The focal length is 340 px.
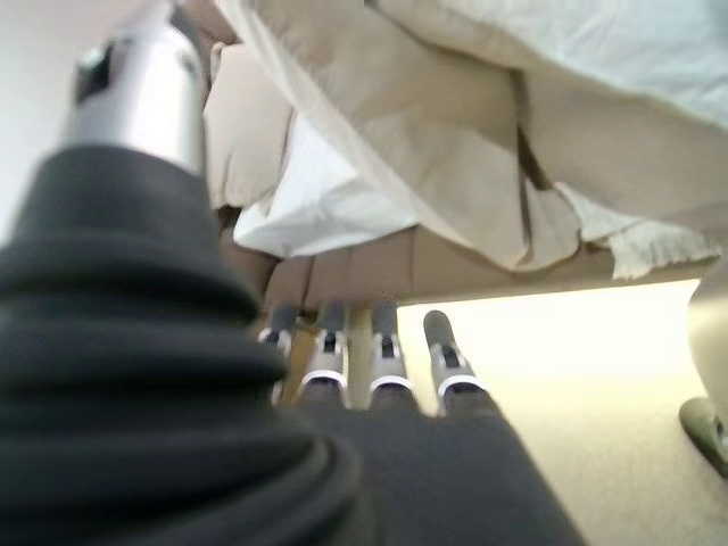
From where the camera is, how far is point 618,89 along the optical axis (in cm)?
29.0

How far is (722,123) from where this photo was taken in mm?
263

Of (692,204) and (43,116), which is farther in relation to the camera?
(43,116)

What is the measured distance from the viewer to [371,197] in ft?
2.17

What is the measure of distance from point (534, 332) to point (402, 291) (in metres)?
0.25

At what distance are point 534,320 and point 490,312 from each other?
8.0 centimetres

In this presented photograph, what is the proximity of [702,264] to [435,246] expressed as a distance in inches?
13.78

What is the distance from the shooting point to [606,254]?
0.42m

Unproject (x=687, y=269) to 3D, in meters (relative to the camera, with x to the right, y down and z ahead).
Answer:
(0.406, -0.009, 0.387)

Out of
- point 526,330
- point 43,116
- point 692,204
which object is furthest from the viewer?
point 43,116

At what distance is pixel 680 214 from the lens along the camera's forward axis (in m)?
0.34

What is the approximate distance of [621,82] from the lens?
0.29m

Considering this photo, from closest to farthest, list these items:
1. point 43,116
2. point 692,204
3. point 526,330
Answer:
point 692,204 < point 526,330 < point 43,116

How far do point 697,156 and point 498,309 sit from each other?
426 millimetres

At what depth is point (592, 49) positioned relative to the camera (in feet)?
0.97

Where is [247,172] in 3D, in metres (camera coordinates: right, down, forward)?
(-0.238, -0.287, 0.936)

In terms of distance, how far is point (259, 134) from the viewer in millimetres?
947

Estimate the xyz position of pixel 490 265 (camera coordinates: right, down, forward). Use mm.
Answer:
(254, -19, 554)

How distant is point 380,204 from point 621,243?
0.38 m

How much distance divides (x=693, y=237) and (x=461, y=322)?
1.369 feet

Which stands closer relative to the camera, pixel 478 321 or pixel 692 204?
pixel 692 204

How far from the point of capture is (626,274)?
42.1cm
